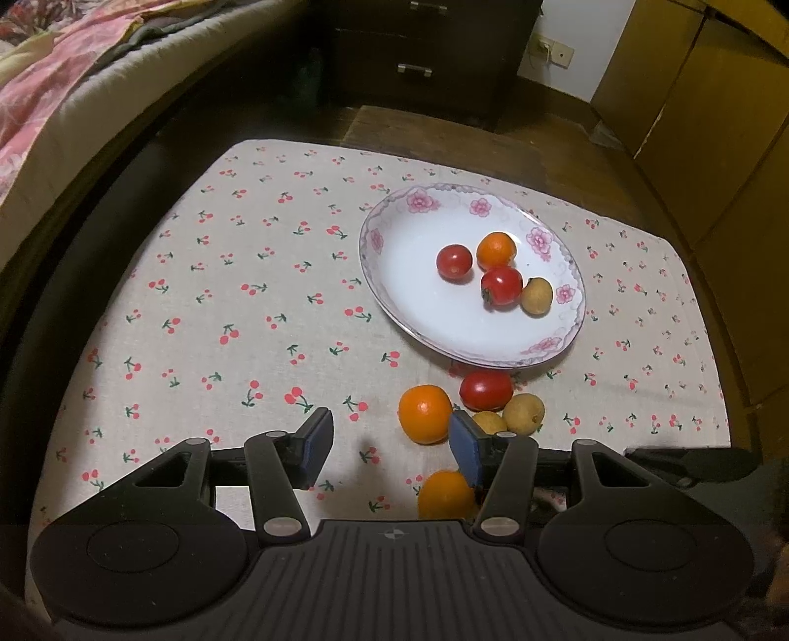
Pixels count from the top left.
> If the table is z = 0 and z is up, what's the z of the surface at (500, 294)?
2.3 cm
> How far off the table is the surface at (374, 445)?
0.0 cm
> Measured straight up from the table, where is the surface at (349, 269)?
0.0 cm
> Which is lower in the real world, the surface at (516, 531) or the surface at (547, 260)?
the surface at (547, 260)
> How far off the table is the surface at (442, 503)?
2.2 cm
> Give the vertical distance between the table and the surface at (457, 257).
2.7 cm
